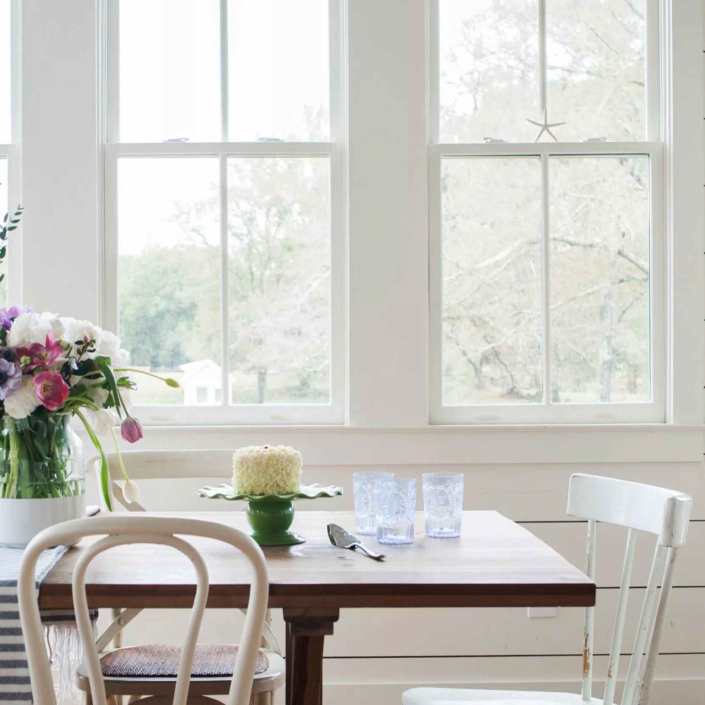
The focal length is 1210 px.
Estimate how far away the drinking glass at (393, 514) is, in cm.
229.7
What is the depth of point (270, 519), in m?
2.268
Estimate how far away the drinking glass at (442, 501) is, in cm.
235.4
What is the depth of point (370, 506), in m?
2.332
